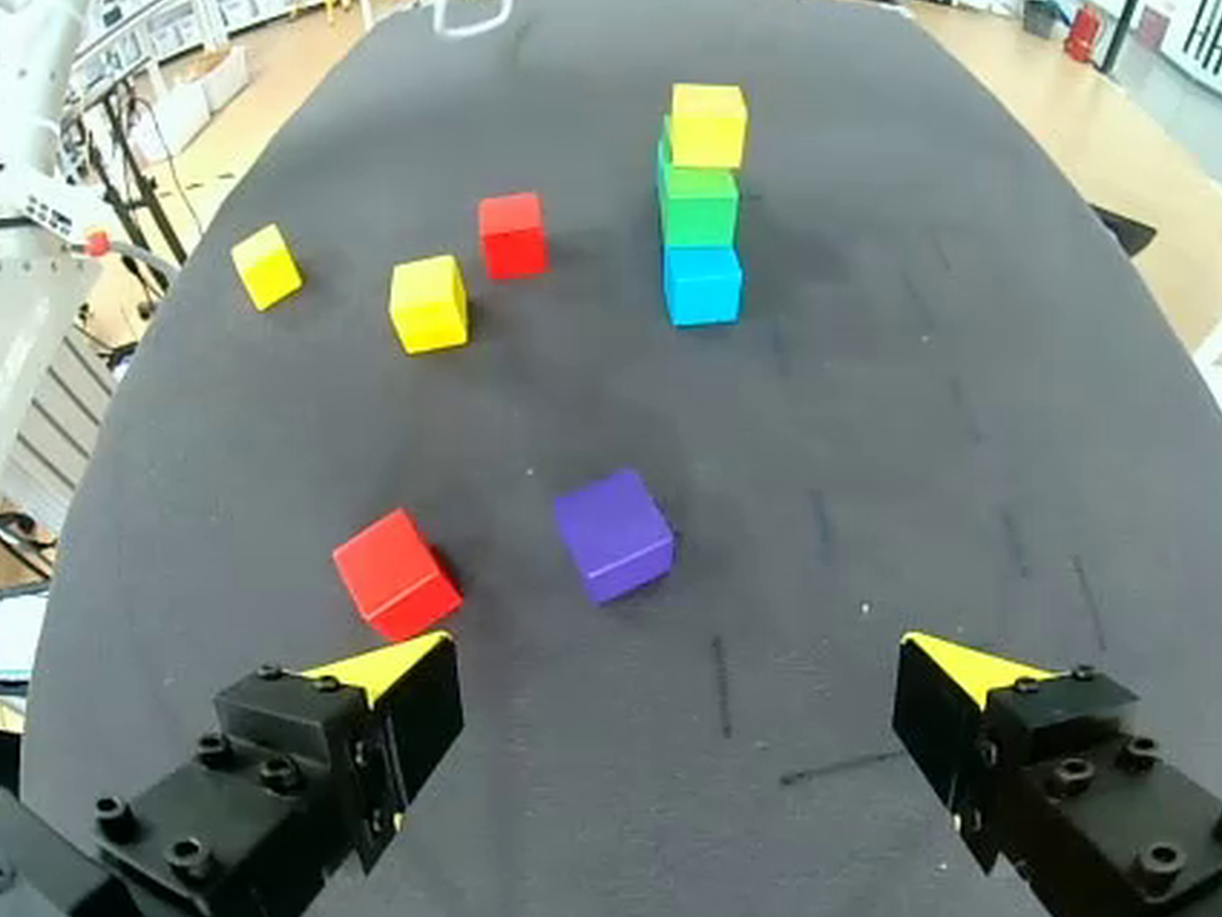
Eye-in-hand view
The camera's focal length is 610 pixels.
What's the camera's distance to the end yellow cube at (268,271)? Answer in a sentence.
Along the camera's viewing axis, the end yellow cube at (268,271) is 26.2 centimetres out.

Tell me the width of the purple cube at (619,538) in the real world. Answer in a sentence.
The estimated width of the purple cube at (619,538) is 3.1 centimetres.

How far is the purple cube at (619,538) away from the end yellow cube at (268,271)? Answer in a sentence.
In the real scene, the purple cube at (619,538) and the end yellow cube at (268,271) are separated by 25.3 centimetres, point to point.

